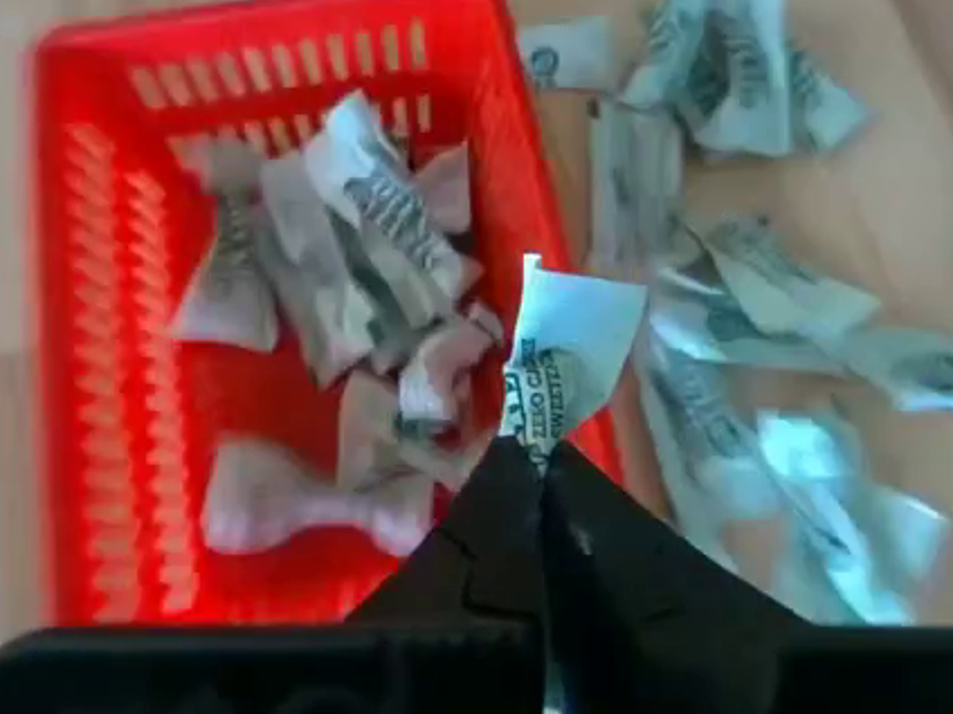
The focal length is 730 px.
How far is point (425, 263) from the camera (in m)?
0.207
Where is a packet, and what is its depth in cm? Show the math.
Position in the image: (268, 497)
Edges: (208, 496), (432, 499)
Span in pixels = sqrt((432 - 208)**2 + (499 - 496)**2) = 224 px
Real span ~ 5.8 cm
Distance = focal length * real span / span in pixels = 730 * 5.8 / 224 = 18.9 cm
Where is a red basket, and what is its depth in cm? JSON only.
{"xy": [237, 68], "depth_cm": 18.8}
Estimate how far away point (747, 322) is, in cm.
20.2
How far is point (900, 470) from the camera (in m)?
0.200
